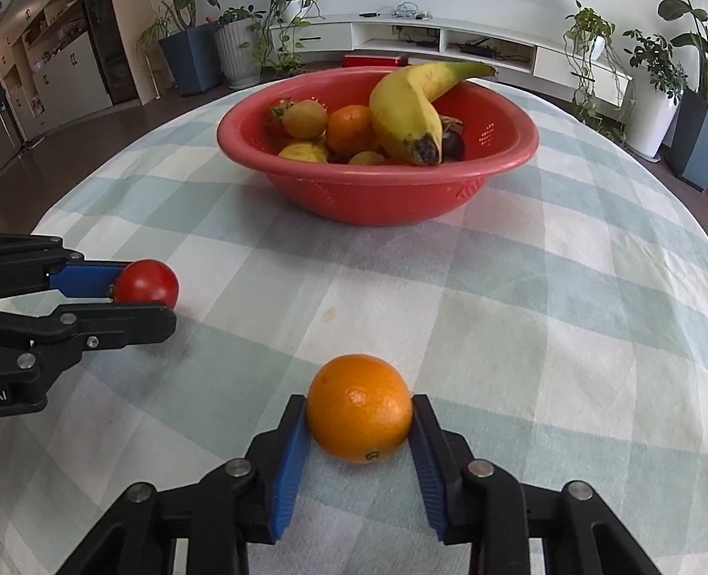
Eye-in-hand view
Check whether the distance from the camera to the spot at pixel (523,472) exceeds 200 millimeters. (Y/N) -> N
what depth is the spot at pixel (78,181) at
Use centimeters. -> 150.5 centimeters
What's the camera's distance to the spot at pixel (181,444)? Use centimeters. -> 11.9 centimeters
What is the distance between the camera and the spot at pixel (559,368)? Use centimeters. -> 13.0 centimeters
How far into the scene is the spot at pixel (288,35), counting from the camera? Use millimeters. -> 1583 millimeters
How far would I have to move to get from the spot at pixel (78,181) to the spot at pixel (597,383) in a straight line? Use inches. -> 93.6 inches
